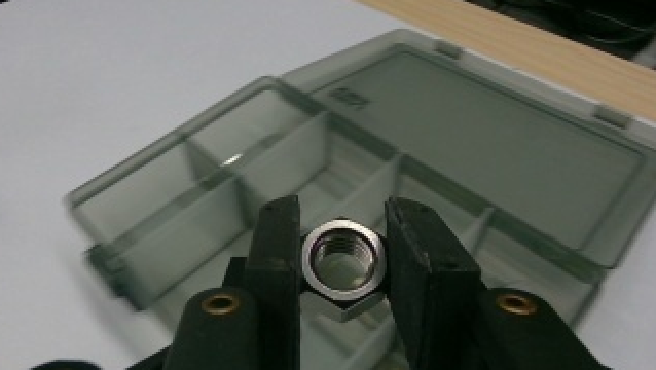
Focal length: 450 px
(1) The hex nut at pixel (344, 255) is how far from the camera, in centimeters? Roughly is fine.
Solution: Around 10 cm.
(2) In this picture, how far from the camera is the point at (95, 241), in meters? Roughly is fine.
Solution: Depth: 0.19 m.
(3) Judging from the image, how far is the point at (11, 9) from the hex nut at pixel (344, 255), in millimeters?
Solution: About 471 mm apart.
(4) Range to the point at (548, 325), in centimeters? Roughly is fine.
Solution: 6 cm, roughly.
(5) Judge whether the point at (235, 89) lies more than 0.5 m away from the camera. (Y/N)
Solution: N
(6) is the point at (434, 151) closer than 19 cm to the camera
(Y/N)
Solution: N
